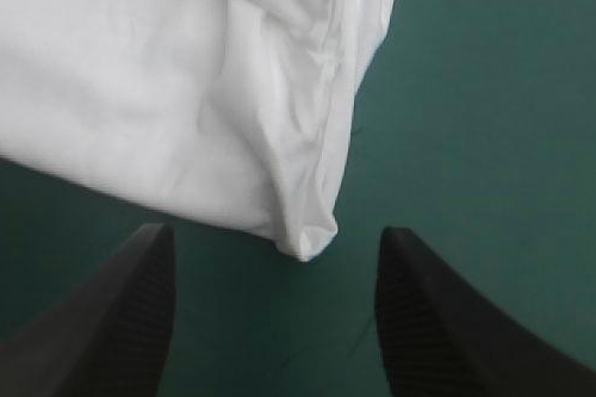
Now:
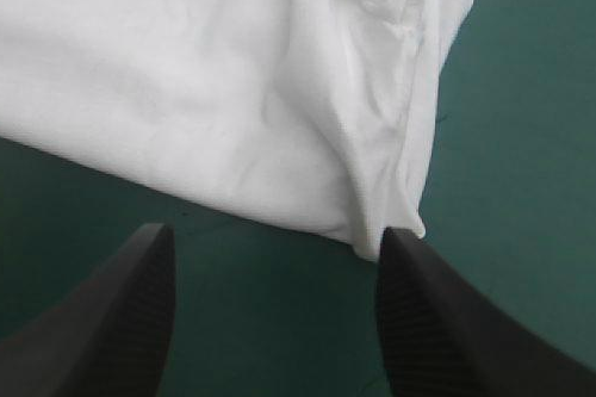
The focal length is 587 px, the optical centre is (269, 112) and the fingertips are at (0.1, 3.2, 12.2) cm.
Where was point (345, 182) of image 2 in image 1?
[269, 187]
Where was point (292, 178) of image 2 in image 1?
[222, 182]
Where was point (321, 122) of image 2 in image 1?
[249, 134]
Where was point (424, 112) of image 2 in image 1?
[340, 128]
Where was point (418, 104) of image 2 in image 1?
[335, 121]
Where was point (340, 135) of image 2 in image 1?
[265, 147]
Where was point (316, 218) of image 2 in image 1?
[243, 218]
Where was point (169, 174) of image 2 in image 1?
[109, 177]
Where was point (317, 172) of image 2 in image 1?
[244, 177]
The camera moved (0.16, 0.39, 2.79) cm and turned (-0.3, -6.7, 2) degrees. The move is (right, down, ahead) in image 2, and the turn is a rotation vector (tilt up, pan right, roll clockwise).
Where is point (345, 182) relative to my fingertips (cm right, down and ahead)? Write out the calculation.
Match in image 1: (269, 187)
Lens distortion: small
Without the rotation = (269, 187) rotated by (0.3, 6.7, -2) degrees = (341, 183)
Shift in x = 341 − 345 = -4 px, too small to triangulate
Depth ≈ 21.7 cm
Right of the camera = (x − centre x) × depth ÷ focal length = (345 − 269) × 21.7 ÷ 587 = 2.8 cm
Down from the camera = (y − centre y) × depth ÷ focal length = (182 − 112) × 21.7 ÷ 587 = 2.6 cm
Offset = (right, down, depth) − fingertips = (2.8, 2.6, 21.7) − (0.1, 3.2, 12.2) = (2.7, -0.6, 9.5) cm
Would the fingertips close on that exact spot? no
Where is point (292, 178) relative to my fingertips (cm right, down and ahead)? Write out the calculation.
Match in image 1: (222, 182)
Lens distortion: small
Without the rotation = (222, 182) rotated by (0.3, 6.7, -2) degrees = (293, 179)
Shift in x = 293 − 292 = 1 px, too small to triangulate
Depth ≈ 22.2 cm
Right of the camera = (x − centre x) × depth ÷ focal length = (292 − 269) × 22.2 ÷ 587 = 0.9 cm
Down from the camera = (y − centre y) × depth ÷ focal length = (178 − 112) × 22.2 ÷ 587 = 2.5 cm
Offset = (right, down, depth) − fingertips = (0.9, 2.5, 22.2) − (0.1, 3.2, 12.2) = (0.8, -0.7, 10.0) cm
Would the fingertips close on that exact spot? no
